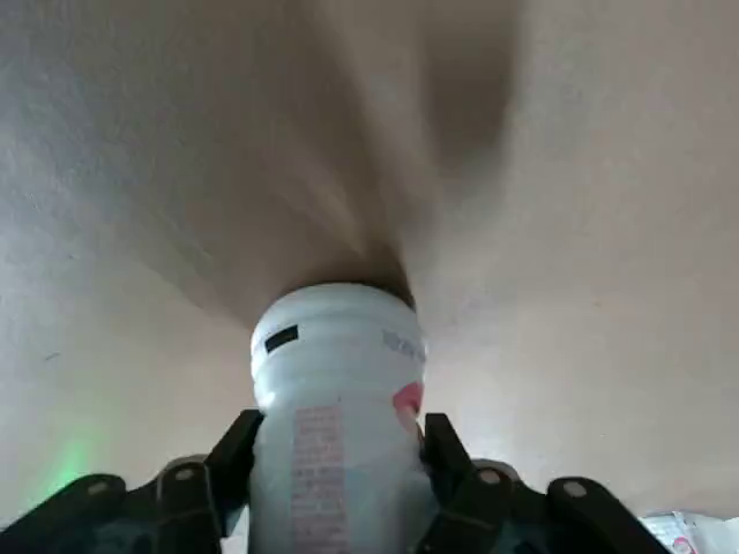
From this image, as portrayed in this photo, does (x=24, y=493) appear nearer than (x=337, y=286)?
No

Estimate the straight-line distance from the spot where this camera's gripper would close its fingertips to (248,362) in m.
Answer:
0.059

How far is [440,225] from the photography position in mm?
129

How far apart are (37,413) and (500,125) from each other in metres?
0.252

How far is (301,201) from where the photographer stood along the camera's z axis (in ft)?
0.388

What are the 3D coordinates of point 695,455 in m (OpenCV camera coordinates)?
(0.276, 0.146, 0.378)

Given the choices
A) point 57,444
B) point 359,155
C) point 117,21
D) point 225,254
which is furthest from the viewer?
point 57,444

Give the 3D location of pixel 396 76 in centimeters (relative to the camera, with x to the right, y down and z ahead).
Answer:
(0.5, -4.3, 9.2)

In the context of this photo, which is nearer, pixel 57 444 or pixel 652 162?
pixel 652 162

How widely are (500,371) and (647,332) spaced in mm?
64

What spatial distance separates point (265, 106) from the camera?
96 mm

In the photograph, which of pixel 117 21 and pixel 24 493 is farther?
pixel 24 493

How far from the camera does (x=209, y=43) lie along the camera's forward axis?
0.084 meters

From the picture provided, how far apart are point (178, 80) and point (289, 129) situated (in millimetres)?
24

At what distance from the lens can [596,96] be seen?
0.098 metres

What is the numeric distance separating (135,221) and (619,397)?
0.257m

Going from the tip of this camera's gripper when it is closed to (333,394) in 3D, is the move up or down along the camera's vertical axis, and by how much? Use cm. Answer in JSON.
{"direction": "up", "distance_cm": 2.0}

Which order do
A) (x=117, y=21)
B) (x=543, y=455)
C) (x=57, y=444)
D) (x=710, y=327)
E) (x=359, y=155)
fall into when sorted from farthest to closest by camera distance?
(x=543, y=455)
(x=57, y=444)
(x=710, y=327)
(x=359, y=155)
(x=117, y=21)

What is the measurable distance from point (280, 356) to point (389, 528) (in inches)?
2.26

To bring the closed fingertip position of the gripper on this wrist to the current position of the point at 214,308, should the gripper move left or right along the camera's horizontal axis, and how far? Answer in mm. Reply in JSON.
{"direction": "left", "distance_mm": 47}

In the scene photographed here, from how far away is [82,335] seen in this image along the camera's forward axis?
0.544 feet

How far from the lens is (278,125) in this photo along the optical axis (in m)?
0.100

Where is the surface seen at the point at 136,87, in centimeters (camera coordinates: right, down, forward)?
(-4.8, -4.0, 9.0)

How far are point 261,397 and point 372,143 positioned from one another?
8.3cm

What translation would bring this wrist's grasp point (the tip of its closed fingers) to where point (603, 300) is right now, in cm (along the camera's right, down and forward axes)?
(9.5, -4.4, 1.1)

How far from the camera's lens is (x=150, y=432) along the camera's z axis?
25.5 cm

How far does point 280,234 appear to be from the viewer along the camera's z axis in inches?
5.05
